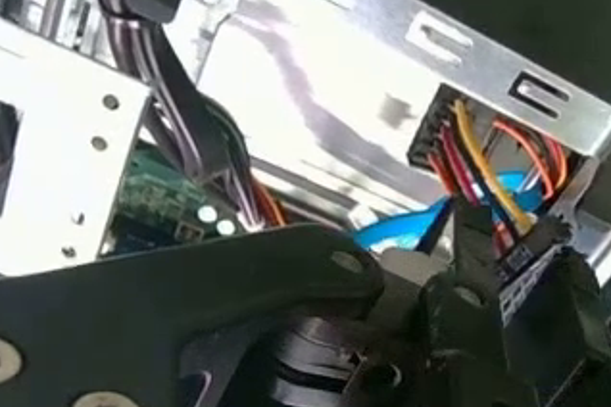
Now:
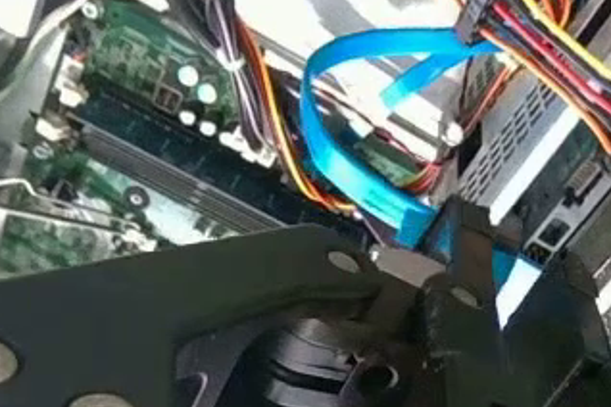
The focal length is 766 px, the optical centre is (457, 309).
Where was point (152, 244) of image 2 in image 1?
hidden
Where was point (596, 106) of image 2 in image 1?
hidden
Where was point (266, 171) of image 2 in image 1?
hidden
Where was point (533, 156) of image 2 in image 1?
hidden
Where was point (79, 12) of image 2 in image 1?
hidden
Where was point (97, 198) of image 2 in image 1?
hidden
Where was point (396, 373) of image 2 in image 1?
moved
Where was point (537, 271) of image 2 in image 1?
out of view
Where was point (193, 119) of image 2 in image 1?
hidden
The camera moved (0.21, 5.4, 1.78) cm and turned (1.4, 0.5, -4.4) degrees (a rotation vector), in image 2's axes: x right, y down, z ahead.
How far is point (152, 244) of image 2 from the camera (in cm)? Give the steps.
In image 1: hidden, so can't triangulate
Depth by eye ~ 36.4 cm
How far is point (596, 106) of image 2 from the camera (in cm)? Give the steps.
In image 1: hidden, so can't triangulate
Depth by eye ~ 17.7 cm
